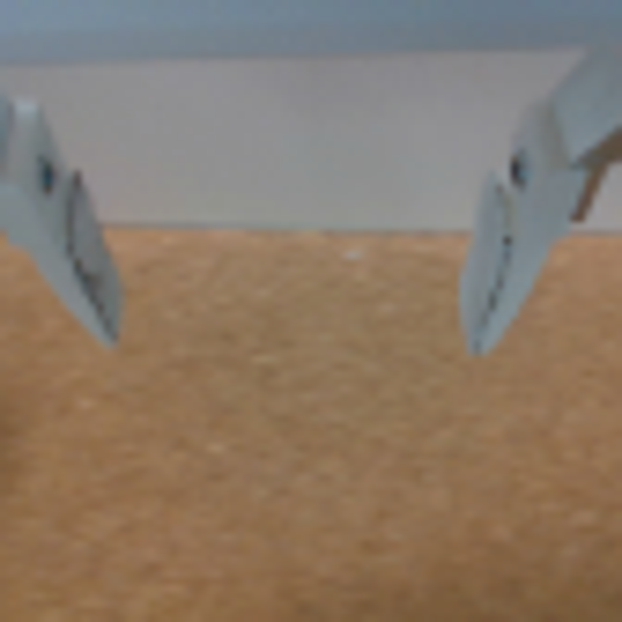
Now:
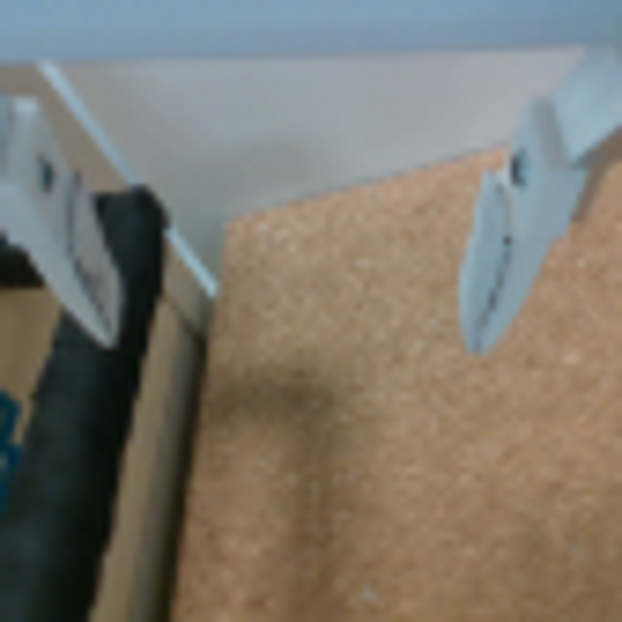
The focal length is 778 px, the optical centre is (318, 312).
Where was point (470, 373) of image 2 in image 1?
[119, 440]
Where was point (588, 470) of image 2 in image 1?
[181, 558]
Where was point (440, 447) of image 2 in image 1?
[61, 508]
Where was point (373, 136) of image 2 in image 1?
[117, 185]
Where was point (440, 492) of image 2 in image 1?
[42, 552]
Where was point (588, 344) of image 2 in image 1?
[231, 438]
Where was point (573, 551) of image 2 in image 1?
out of view
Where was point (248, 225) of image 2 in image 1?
out of view
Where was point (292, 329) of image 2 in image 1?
out of view
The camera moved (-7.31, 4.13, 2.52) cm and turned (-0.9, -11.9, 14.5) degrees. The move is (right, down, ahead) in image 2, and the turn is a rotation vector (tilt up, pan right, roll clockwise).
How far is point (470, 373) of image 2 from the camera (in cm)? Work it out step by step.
Match in image 1: (119, 440)
Lens distortion: small
With the camera's turn undone = (119, 440) rotated by (0.9, 11.9, -14.5) degrees = (319, 449)
Disparity in x = 319 - 470 = -151 px
Pixels from centre = 319 - 318 = 1 px
Depth = (focal length · move right - pixels from centre · move ahead) / disparity = (778 · (-7.31) - 1 · 2.52) / (-151) = (-5687.18 - 2.52) / (-151) = -5689.7 / (-151) = 37.7 cm
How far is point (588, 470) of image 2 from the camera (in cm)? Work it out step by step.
Match in image 1: (181, 558)
Lens distortion: small
With the camera's turn undone = (181, 558) rotated by (0.9, 11.9, -14.5) degrees = (406, 549)
Disparity in x = 406 - 588 = -182 px
Pixels from centre = 406 - 318 = 88 px
Depth = (focal length · move right - pixels from centre · move ahead) / disparity = (778 · (-7.31) - 88 · 2.52) / (-182) = (-5687.18 - 221.76) / (-182) = -5908.94 / (-182) = 32.5 cm
